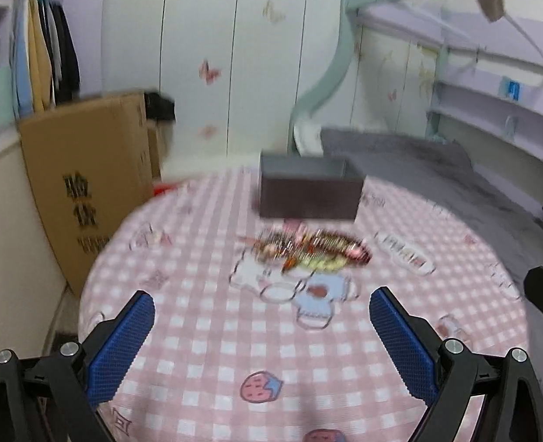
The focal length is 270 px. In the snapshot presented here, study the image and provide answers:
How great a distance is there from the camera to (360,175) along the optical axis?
1.198 feet

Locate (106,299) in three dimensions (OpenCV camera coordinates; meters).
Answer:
(-0.159, 0.077, 0.219)

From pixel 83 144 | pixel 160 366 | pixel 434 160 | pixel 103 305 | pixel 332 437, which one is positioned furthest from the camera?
pixel 434 160

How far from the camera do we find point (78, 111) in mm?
623

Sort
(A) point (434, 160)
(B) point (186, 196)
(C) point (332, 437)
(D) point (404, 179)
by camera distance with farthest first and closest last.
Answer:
(A) point (434, 160) > (D) point (404, 179) > (B) point (186, 196) > (C) point (332, 437)

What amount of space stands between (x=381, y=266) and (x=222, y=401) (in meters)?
0.228

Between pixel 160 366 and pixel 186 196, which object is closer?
pixel 160 366

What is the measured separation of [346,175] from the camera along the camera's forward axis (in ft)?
1.379

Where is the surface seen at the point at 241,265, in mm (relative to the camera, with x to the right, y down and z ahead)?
(-32, 48, 286)

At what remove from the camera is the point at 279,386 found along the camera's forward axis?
0.172 m

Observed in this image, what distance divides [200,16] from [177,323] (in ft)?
4.923

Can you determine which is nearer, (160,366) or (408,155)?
(160,366)

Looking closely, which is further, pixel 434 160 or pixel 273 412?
pixel 434 160

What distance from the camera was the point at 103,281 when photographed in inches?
9.41

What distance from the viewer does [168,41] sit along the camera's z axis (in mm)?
1133

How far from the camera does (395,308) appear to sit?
9.0 cm

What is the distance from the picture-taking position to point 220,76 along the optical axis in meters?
1.314

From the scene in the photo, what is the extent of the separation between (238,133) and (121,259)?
136.5cm

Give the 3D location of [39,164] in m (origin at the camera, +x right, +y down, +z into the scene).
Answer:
(-0.802, -0.192, 0.663)

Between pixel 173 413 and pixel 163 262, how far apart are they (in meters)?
0.169

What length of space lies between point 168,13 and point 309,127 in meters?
1.043

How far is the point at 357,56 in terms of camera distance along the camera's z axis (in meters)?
1.401

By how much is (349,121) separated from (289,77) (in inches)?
19.16
